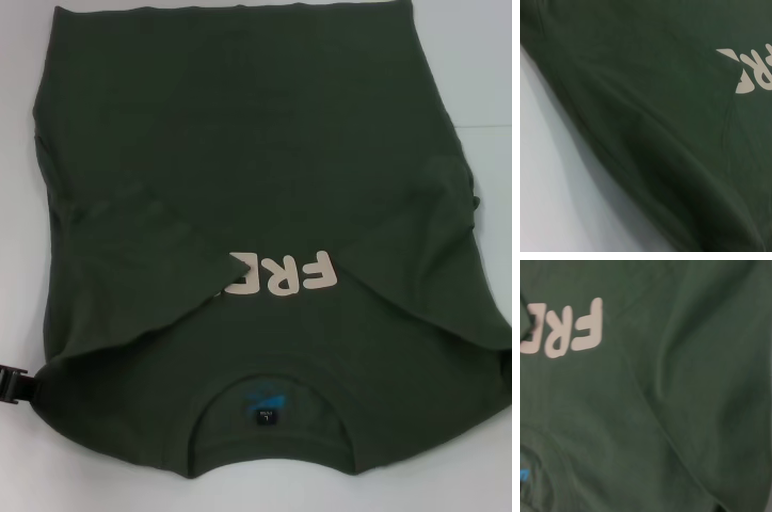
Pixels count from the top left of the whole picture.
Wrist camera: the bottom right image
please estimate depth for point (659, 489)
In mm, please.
That's 220 mm.
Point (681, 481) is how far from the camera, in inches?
I'd estimate 8.4 in.
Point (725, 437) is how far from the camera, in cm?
That's 19.8 cm.
